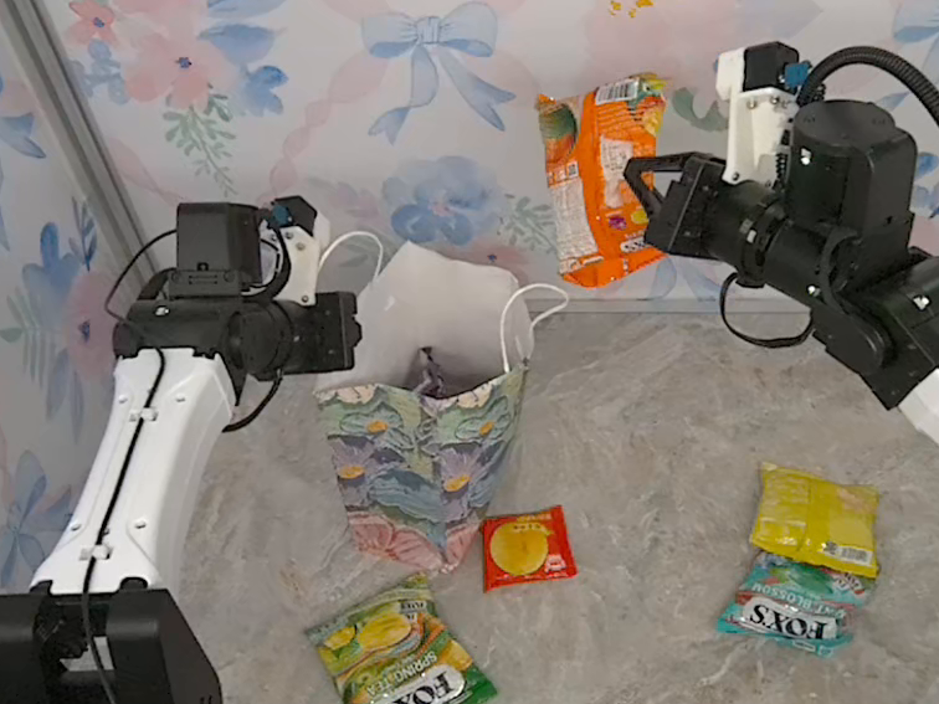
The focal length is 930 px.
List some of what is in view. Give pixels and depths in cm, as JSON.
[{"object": "small red snack packet", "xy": [523, 550], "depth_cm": 98.9}, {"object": "green Fox's candy bag", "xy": [405, 678], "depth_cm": 88.2}, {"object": "floral paper gift bag", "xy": [422, 431], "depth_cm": 82.8}, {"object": "teal Fox's candy bag", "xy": [809, 606], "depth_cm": 91.9}]
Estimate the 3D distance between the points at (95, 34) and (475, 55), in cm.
39.8
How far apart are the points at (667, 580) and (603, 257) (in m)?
0.39
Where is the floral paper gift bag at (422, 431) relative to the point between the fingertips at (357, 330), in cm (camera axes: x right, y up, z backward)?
6.8, -9.3, 4.5
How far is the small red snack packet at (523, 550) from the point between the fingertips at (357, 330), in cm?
29.6
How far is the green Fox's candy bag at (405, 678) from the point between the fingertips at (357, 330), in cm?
33.3
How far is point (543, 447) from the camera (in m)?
1.10
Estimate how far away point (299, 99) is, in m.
1.04
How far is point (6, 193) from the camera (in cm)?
92.6
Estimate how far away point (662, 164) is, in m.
0.67
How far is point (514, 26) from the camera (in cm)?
97.7
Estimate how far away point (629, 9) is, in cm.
96.6
